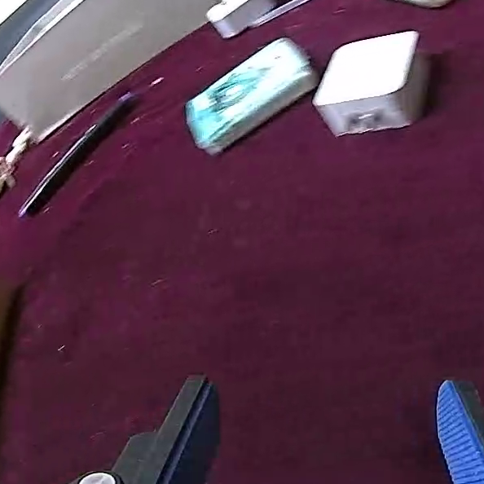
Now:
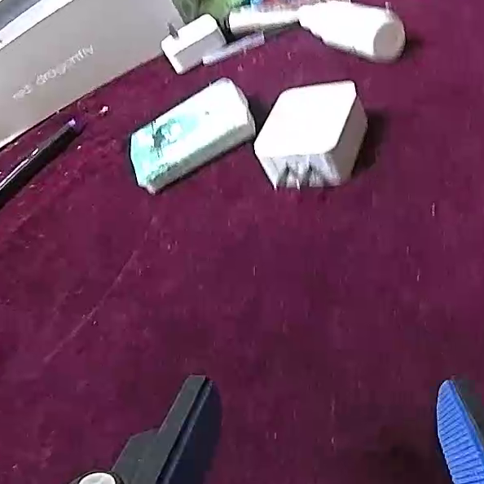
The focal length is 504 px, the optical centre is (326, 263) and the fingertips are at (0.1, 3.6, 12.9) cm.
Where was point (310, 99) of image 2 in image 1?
[369, 48]
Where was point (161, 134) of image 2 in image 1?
[220, 97]
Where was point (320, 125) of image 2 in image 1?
[383, 71]
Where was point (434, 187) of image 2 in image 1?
out of view
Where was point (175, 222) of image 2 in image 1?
[244, 179]
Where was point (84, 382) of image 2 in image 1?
[161, 349]
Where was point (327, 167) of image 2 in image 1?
[394, 113]
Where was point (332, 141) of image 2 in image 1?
[398, 85]
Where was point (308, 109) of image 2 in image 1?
[369, 56]
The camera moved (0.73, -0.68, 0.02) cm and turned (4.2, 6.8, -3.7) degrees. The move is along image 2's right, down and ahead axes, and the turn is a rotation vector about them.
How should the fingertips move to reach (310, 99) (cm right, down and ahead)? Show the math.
In image 1: (369, 48)
Lens distortion: too large to triangulate
Estimated depth ≈ 25.1 cm
Right of the camera ≈ -0.8 cm
Down from the camera ≈ -8.5 cm
From the fingertips = (right, down, depth) - fingertips = (-0.8, -8.5, 25.1) - (0.1, 3.6, 12.9) = (-0.9, -12.1, 12.2) cm
If I closed now, would that point be between the fingertips? no
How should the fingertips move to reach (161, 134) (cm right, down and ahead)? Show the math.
In image 1: (220, 97)
Lens distortion: too large to triangulate
Estimated depth ≈ 29.4 cm
Right of the camera ≈ -10.2 cm
Down from the camera ≈ -8.0 cm
From the fingertips = (right, down, depth) - fingertips = (-10.2, -8.0, 29.4) - (0.1, 3.6, 12.9) = (-10.3, -11.6, 16.5) cm
If I closed now, would that point be between the fingertips? no
